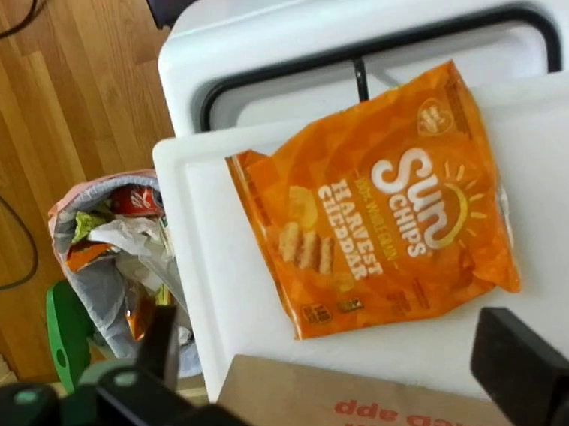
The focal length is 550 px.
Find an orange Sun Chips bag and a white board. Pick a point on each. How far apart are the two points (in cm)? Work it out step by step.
Orange Sun Chips bag: pixel (374, 202), depth ≈ 32.8 cm
White board: pixel (567, 116), depth ≈ 31.1 cm
Difference in the image plane ≈ 11.4 cm
Depth difference = 32.8 − 31.1 = 1.7 cm
Total distance = √(difference in the image plane² + depth difference²) = √(11.4² + 1.7²) = 11.5 cm
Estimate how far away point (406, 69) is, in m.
0.362
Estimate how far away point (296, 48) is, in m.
0.366
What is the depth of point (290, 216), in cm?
34.0
